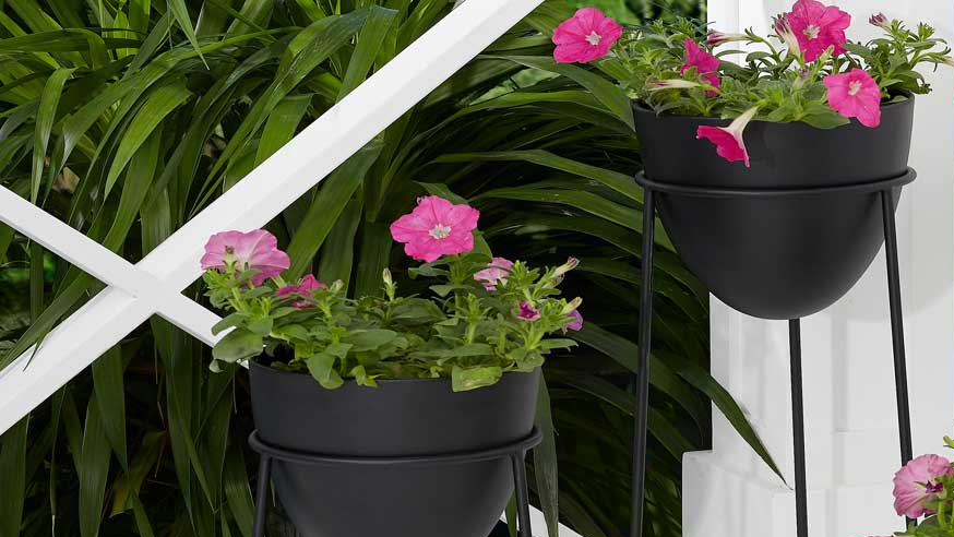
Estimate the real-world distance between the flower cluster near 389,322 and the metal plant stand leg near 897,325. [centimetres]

around 49.0 centimetres

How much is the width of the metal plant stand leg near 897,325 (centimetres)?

around 1.0 centimetres

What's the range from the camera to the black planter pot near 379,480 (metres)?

around 2.253 metres

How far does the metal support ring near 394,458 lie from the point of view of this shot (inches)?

around 88.1 inches

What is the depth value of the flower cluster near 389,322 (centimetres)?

around 234.3 centimetres

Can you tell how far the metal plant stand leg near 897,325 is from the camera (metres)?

around 2.509 metres

